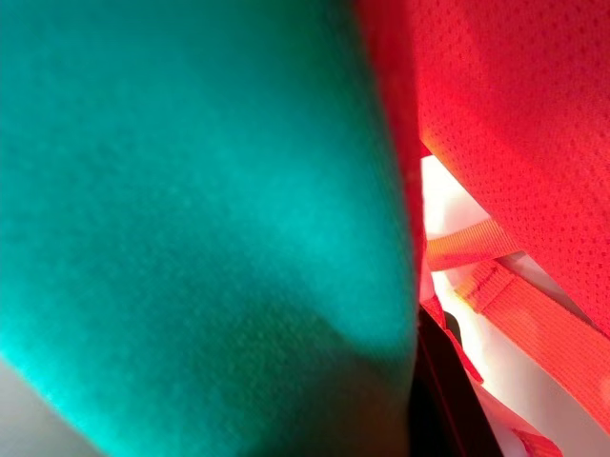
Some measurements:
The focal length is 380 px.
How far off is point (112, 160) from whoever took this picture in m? 0.051 meters
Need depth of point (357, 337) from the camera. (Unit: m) 0.063 meters
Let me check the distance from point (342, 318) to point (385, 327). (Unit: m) 0.008 meters
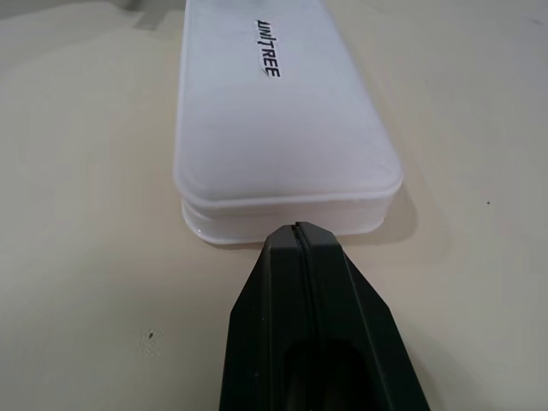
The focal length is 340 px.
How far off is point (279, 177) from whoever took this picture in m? 0.098 meters
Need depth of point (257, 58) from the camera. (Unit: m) 0.133 meters
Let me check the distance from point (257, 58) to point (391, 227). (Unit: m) 0.083 meters
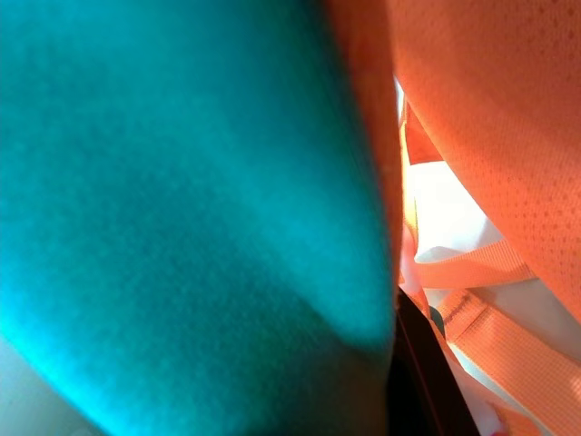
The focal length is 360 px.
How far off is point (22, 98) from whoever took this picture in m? 0.046 meters
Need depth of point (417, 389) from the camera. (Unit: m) 0.060 meters
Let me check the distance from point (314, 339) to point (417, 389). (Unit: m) 0.019 meters
